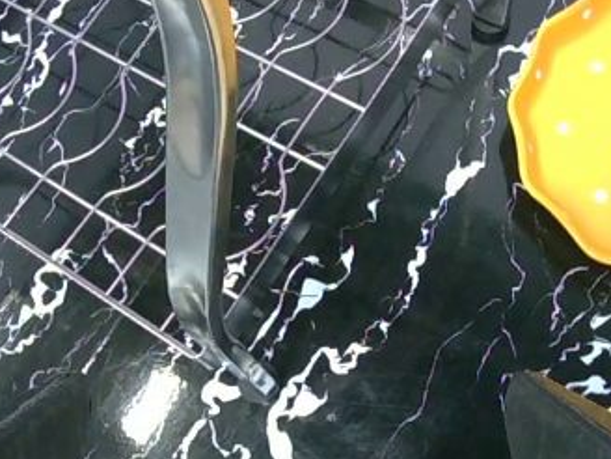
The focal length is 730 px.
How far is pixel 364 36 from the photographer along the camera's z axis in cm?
47.2

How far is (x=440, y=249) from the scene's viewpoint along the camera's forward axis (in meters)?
0.414

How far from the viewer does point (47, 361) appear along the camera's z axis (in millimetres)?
423

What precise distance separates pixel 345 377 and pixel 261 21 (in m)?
0.240

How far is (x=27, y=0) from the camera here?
1.721ft

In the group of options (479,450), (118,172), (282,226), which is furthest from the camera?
(118,172)

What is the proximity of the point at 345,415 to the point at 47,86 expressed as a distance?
0.295 metres

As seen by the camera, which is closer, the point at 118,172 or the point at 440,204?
the point at 440,204

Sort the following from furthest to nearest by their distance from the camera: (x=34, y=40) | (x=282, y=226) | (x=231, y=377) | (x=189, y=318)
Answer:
(x=34, y=40) > (x=282, y=226) > (x=231, y=377) > (x=189, y=318)

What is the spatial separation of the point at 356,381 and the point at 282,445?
0.173ft

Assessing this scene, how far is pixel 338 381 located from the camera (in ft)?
1.293

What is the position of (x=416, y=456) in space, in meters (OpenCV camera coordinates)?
(0.058, 0.119, 0.373)

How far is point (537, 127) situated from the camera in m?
0.420

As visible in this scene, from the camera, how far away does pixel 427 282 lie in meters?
0.407

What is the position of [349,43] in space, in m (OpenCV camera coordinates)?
(0.028, -0.116, 0.472)

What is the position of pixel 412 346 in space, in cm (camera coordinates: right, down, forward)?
(5.8, 6.4, 39.5)

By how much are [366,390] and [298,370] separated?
0.039 metres

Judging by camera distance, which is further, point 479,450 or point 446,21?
point 446,21

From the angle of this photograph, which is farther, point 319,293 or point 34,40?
point 34,40

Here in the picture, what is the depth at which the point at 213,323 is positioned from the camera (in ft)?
0.897

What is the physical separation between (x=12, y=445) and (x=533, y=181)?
0.341m

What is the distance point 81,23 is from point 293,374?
28.7 centimetres

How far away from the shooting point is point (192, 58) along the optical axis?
0.192 m
